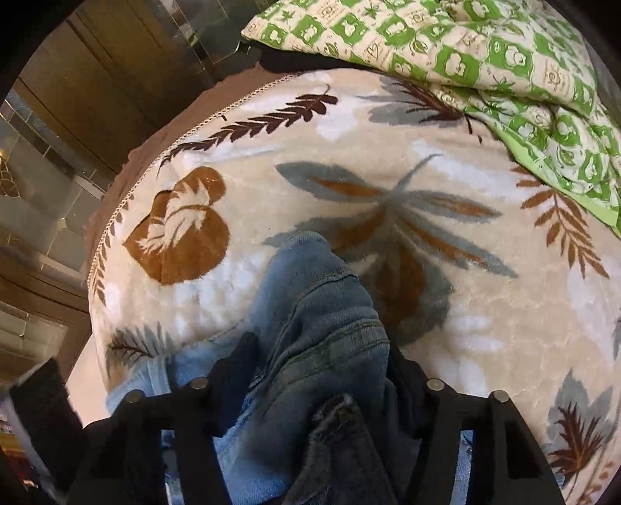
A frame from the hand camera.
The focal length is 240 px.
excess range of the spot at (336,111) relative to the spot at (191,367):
69 mm
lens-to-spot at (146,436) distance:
48 mm
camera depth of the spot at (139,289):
169 mm
